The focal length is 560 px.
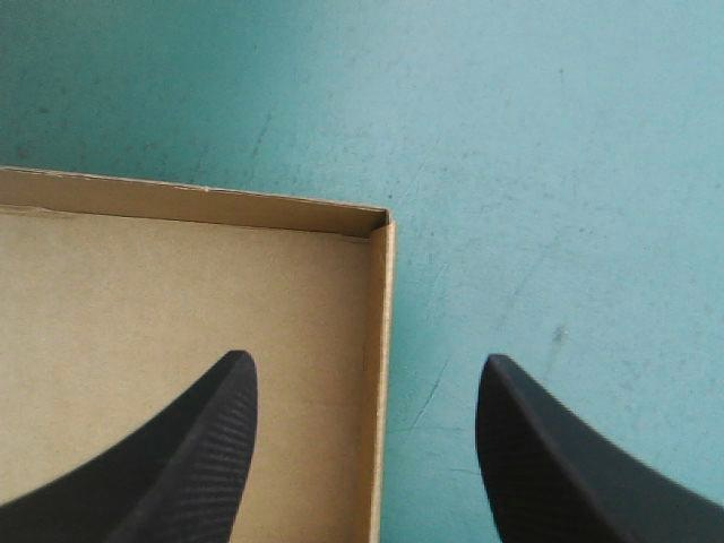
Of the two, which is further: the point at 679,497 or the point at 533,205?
the point at 533,205

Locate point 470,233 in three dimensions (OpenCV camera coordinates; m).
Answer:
(0.060, -0.006, 0.308)

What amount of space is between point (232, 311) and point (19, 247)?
12.2 cm

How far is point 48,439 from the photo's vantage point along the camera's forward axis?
0.304 metres

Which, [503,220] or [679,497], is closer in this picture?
[679,497]

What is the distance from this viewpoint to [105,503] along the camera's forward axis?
6.6 cm

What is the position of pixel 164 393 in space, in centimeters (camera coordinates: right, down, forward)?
(-10.6, 8.0, 30.4)

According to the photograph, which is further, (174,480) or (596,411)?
(596,411)

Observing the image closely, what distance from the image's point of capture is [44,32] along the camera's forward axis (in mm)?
313

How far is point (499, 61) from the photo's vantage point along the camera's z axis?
0.311 metres

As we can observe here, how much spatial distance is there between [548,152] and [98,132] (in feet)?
0.813

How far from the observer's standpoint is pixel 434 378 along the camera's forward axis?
1.000 feet

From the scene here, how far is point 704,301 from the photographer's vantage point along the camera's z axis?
0.306m

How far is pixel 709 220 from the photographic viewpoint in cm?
30.8

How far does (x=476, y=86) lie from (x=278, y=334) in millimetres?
175

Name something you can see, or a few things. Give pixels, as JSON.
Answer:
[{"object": "box", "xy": [381, 231]}]

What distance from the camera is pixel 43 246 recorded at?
12.16 inches

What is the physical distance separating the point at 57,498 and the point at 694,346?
322 millimetres
